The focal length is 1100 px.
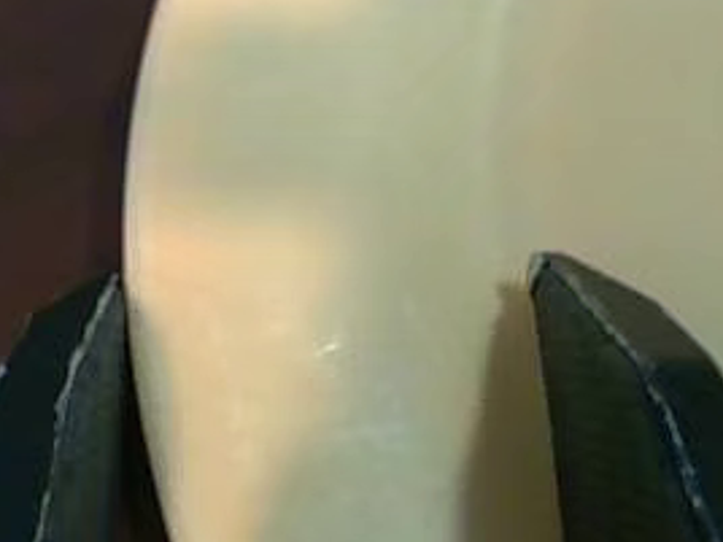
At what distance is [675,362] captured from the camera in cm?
8.8

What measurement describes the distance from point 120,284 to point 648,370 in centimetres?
4.5

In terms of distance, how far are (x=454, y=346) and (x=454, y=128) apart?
24 millimetres

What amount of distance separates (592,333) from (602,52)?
39mm

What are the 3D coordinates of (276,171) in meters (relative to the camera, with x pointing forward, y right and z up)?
(0.108, -0.008, 0.010)

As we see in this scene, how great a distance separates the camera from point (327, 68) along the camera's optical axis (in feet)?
0.372

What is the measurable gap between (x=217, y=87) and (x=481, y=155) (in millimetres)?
29

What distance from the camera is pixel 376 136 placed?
11.3cm

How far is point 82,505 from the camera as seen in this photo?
8.4cm

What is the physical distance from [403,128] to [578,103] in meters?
0.020

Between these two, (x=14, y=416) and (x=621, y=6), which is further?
(x=621, y=6)

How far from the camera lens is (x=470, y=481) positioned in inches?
4.06

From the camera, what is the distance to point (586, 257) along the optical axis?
116 millimetres

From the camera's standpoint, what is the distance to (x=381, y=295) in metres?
0.108

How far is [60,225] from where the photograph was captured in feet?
0.388

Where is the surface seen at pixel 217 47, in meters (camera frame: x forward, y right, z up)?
(0.108, -0.015, 0.023)

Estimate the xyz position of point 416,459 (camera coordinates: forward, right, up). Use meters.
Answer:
(0.102, 0.005, -0.017)

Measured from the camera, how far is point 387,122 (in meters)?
0.114

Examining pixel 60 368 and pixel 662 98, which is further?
pixel 662 98

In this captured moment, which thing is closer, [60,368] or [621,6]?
[60,368]

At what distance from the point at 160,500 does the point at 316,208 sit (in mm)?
31
